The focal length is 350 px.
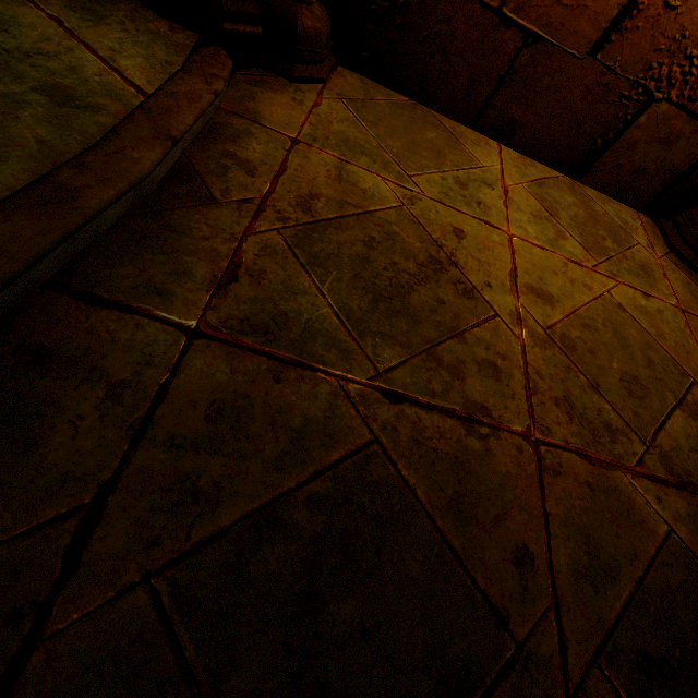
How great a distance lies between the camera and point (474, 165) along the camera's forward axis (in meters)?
2.03

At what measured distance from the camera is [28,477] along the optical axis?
71 centimetres

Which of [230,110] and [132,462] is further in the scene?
[230,110]

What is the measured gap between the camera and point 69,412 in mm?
790

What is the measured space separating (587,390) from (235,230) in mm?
1471

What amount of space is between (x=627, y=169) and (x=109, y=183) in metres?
2.91

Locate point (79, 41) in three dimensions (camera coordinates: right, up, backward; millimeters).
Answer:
(-1029, 1170, -1330)

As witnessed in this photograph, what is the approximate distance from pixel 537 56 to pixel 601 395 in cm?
186

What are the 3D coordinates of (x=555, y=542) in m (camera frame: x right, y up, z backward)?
(0.60, -0.57, -1.02)

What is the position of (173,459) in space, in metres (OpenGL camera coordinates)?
(-0.41, -0.26, -0.81)

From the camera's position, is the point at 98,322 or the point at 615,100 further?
the point at 615,100

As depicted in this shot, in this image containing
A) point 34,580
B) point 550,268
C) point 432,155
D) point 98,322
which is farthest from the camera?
point 432,155

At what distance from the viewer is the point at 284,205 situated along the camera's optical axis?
1.35 metres

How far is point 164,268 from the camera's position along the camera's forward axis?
1.05 meters

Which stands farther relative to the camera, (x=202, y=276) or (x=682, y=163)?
(x=682, y=163)

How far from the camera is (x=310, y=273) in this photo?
48.1 inches

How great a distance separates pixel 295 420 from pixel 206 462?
238 mm

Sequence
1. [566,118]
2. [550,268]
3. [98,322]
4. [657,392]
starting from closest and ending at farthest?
[98,322] → [657,392] → [550,268] → [566,118]

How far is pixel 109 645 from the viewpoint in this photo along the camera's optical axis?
2.08 ft

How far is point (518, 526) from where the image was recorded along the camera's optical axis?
101 cm

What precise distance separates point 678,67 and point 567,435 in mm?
2135

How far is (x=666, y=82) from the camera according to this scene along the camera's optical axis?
75.1 inches

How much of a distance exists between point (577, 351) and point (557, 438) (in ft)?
1.56
